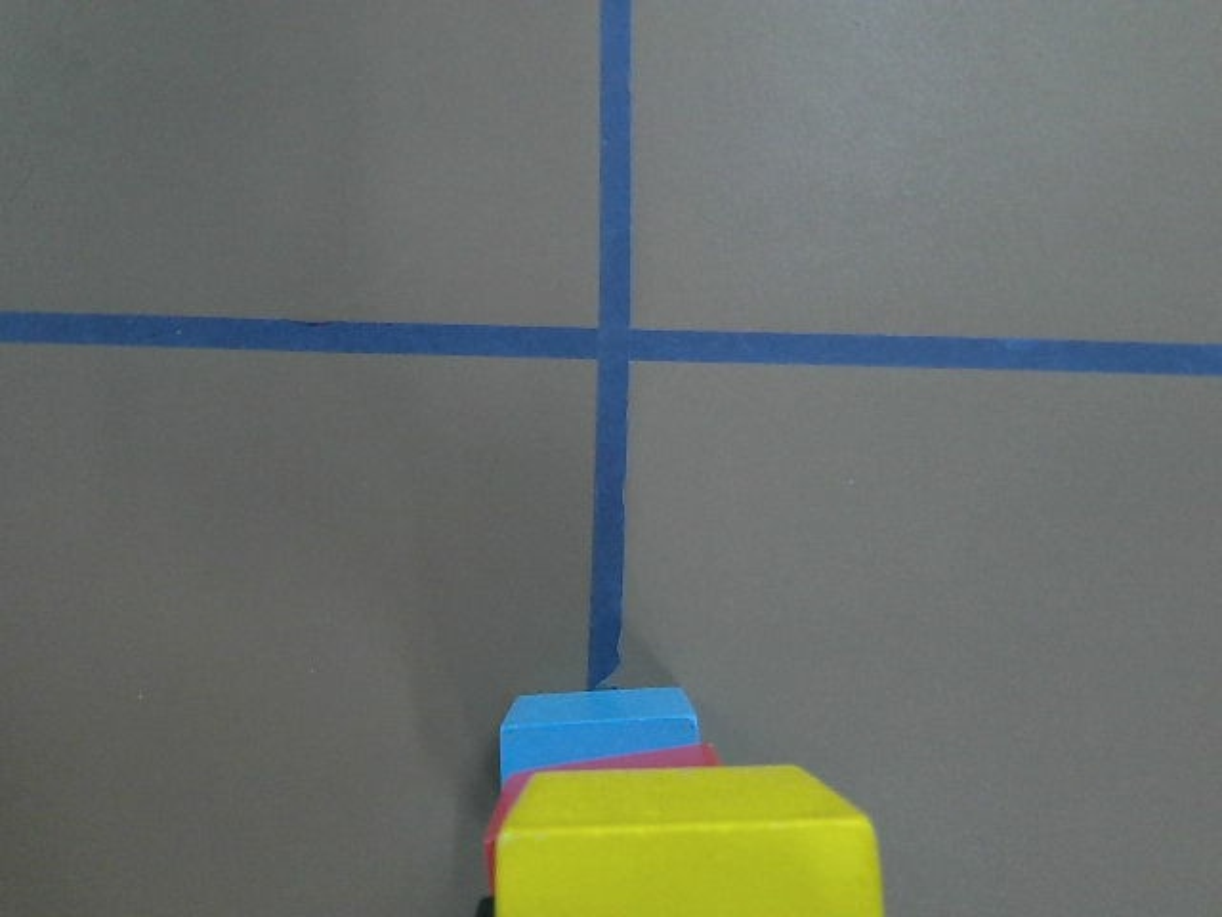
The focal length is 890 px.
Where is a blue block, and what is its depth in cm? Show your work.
Position in the image: (594, 730)
Edge pixels: (500, 744), (690, 704)
Apparent span = √((690 - 500)² + (744 - 704)²) = 194 px
Real span ≈ 5.1 cm
Depth = focal length · real span / apparent span = 890 · 5.1 / 194 = 23.4 cm
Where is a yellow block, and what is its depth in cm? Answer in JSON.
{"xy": [688, 841], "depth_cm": 13.8}
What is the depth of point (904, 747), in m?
0.269
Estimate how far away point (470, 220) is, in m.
0.281
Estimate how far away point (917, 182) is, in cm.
28.2
